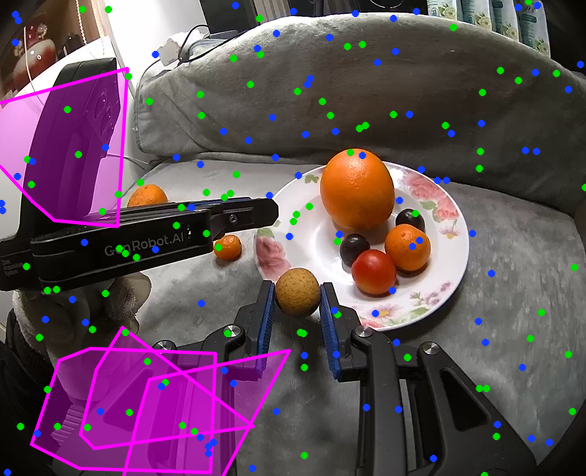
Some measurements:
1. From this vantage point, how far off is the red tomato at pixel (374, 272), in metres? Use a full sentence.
The photo places the red tomato at pixel (374, 272) at a depth of 0.144m.
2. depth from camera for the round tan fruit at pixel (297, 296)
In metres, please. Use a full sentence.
The scene depth at the round tan fruit at pixel (297, 296) is 0.108m.
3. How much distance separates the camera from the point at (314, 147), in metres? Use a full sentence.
The distance between the lens and the point at (314, 147) is 0.288m.
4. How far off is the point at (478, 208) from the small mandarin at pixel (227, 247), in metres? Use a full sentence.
The distance from the small mandarin at pixel (227, 247) to the point at (478, 208) is 0.270m.
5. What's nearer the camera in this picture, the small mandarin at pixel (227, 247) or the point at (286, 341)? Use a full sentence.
For the small mandarin at pixel (227, 247) versus the point at (286, 341), closer to the camera is the point at (286, 341).
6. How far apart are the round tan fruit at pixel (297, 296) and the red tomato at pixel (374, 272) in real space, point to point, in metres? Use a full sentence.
The vector from the round tan fruit at pixel (297, 296) to the red tomato at pixel (374, 272) has a length of 0.064m.
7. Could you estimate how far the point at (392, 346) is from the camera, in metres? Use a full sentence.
From the viewpoint of this photo, the point at (392, 346) is 0.067m away.
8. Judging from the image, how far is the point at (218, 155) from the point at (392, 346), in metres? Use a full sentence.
distance from the point at (218, 155) to the point at (392, 346) is roughly 0.400m
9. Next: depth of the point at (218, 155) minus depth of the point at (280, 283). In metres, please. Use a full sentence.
The camera's distance to the point at (218, 155) is greater than its distance to the point at (280, 283) by 0.265m.
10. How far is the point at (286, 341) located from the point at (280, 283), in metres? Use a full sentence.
Taking depth into account, the point at (286, 341) and the point at (280, 283) are 0.065m apart.
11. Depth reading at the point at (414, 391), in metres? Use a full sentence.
The point at (414, 391) is at a depth of 0.057m.
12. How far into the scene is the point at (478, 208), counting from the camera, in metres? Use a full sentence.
The point at (478, 208) has a depth from the camera of 0.187m.
